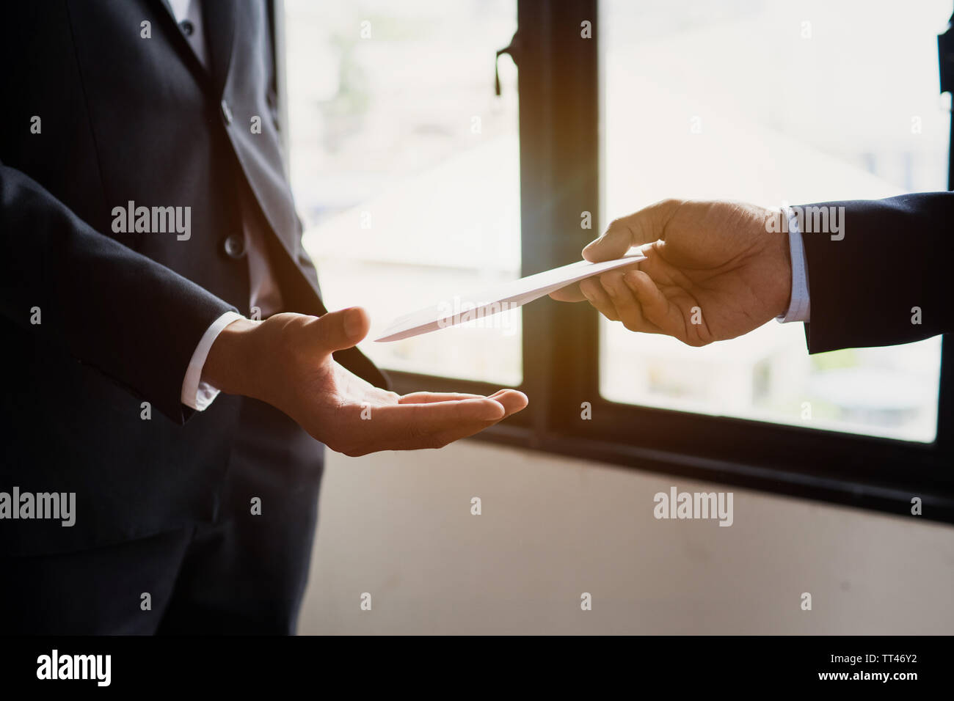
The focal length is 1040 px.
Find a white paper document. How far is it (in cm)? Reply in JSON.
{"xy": [497, 298], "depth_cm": 67.8}
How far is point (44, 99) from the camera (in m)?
0.74
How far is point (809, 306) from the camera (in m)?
0.80
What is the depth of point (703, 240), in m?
0.80
